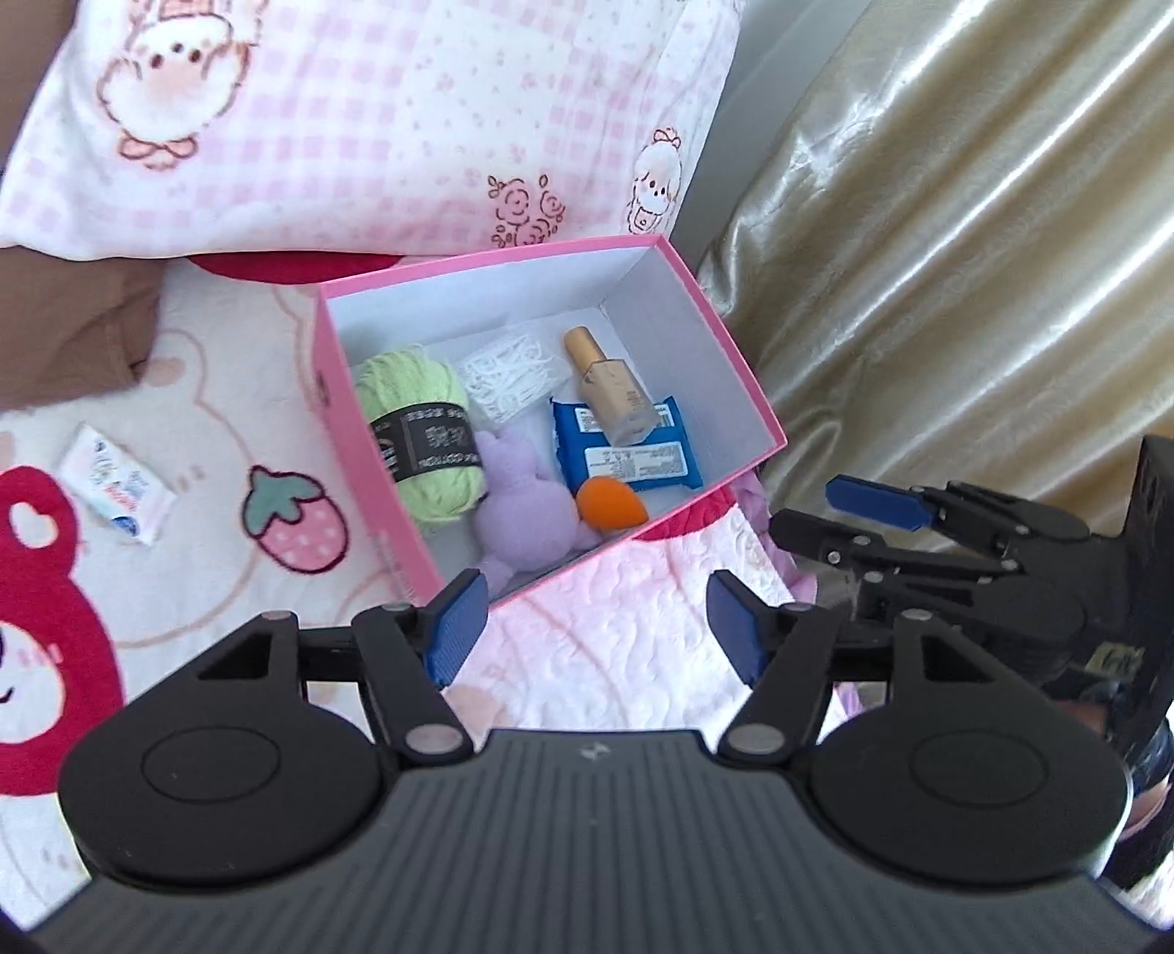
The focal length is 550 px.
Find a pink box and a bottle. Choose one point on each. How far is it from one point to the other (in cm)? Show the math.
Pink box: at (625, 286), depth ≈ 48.0 cm
Bottle: at (625, 415), depth ≈ 42.0 cm
Difference in the image plane ≈ 12.2 cm
Depth difference = 48.0 - 42.0 = 6.0 cm
Total distance = √(difference in the image plane² + depth difference²) = √(12.2² + 6.0²) = 13.6 cm
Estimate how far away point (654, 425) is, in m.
0.44
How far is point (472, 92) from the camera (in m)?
0.35
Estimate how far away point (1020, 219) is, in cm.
46.8
